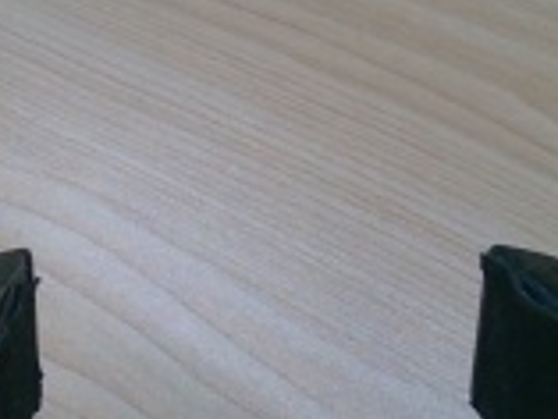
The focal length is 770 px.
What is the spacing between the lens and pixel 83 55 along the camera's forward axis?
241 millimetres

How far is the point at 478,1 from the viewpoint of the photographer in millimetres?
259

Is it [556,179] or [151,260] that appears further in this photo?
[556,179]

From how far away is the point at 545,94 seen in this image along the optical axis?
0.236m

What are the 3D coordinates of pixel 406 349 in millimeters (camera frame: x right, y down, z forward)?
(30, 33, 185)

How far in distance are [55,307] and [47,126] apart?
0.062 meters

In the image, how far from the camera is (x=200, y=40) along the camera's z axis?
0.807ft

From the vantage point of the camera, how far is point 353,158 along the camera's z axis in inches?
8.65

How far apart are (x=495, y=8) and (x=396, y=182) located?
0.260 feet

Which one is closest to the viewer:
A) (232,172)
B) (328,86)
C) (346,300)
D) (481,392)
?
(481,392)

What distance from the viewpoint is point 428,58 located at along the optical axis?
0.244 m

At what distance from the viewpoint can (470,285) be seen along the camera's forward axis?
0.196m

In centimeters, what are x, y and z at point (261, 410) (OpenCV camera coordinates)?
(-0.4, 4.6, 17.4)

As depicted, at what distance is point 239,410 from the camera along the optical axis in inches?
6.84

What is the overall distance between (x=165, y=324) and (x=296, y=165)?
6.1 cm

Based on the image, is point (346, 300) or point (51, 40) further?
point (51, 40)

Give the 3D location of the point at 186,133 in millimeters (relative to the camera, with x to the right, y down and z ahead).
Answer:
(-27, -22, 223)

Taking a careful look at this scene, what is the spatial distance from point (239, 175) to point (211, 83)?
37mm

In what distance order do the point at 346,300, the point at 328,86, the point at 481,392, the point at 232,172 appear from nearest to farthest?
the point at 481,392, the point at 346,300, the point at 232,172, the point at 328,86

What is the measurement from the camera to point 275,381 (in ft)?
0.585

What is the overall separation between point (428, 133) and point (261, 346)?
8.3 centimetres

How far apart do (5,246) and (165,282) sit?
0.045 m
